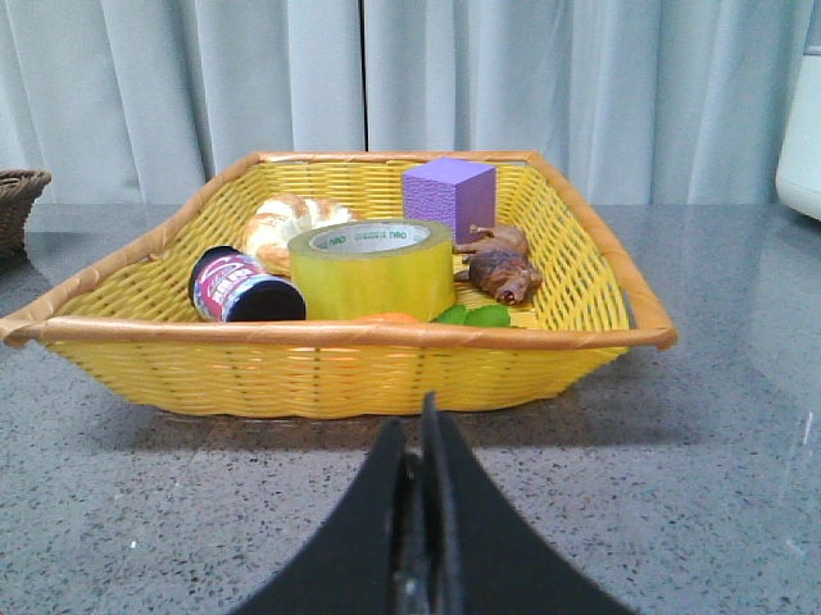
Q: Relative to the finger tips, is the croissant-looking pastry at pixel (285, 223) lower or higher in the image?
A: higher
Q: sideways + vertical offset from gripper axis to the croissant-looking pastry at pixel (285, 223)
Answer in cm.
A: left: 10.1 centimetres and down: 5.2 centimetres
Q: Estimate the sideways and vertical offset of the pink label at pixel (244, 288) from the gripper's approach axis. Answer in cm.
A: left: 9.4 centimetres and down: 4.9 centimetres
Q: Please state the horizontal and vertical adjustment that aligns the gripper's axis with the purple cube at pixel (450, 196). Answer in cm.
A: right: 3.0 centimetres and down: 3.6 centimetres
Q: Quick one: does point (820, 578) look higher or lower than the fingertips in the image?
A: lower
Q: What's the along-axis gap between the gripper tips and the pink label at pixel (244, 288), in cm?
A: 22.6 centimetres
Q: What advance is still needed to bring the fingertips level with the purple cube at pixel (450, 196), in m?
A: 0.412 metres
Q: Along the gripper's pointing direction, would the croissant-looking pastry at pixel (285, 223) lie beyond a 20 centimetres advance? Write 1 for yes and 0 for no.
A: 1
